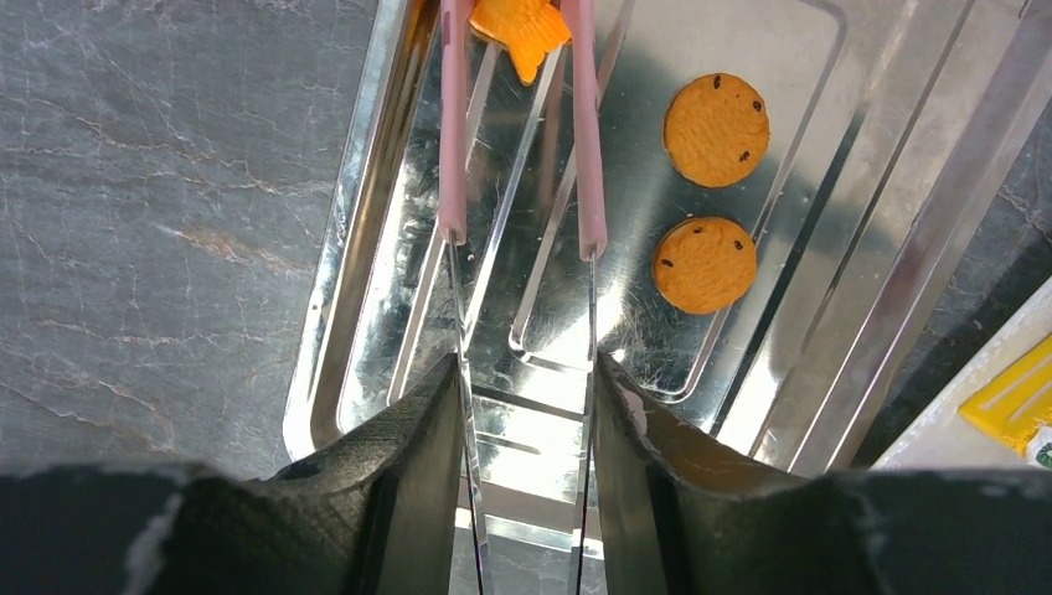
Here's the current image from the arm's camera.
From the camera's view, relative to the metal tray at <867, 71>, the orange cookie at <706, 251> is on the left.
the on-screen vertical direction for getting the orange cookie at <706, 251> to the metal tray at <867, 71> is up
